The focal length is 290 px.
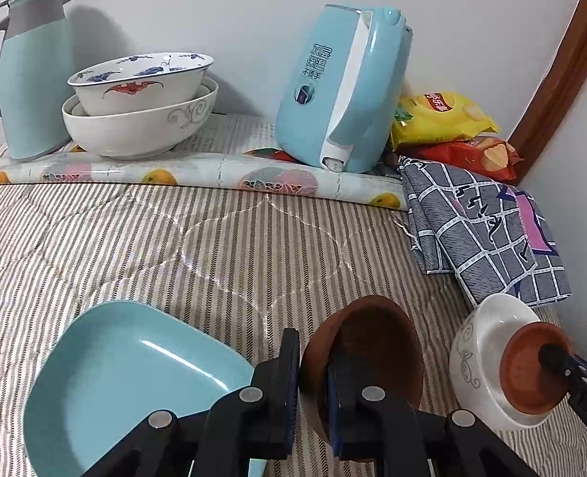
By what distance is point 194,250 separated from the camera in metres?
0.244

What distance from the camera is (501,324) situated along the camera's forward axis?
21.1 cm

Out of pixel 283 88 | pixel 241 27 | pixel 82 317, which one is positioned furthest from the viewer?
pixel 283 88

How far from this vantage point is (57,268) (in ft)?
0.654

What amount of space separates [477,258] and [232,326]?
225 mm

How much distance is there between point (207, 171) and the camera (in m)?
0.281

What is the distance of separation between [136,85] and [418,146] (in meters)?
0.367

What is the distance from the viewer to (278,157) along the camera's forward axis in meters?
0.356

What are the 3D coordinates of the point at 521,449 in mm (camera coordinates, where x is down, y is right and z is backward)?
(199, 220, -161)

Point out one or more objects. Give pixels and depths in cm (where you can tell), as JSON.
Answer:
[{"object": "thermos", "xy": [33, 74]}, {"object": "blue square plate", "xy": [123, 389], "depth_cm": 14.6}, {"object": "dark brown bowl", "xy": [371, 347], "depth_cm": 12.4}, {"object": "striped quilt", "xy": [171, 241], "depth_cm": 24.6}]

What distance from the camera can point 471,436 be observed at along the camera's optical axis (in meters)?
0.049

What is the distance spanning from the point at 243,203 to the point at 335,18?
0.225 meters

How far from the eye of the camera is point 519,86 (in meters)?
0.389

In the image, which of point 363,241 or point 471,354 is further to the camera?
point 363,241

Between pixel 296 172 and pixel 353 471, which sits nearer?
pixel 353 471

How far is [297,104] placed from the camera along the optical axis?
0.308m

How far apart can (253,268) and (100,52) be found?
1.354ft

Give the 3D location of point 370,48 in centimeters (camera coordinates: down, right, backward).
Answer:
(-16.4, 6.2, -20.6)
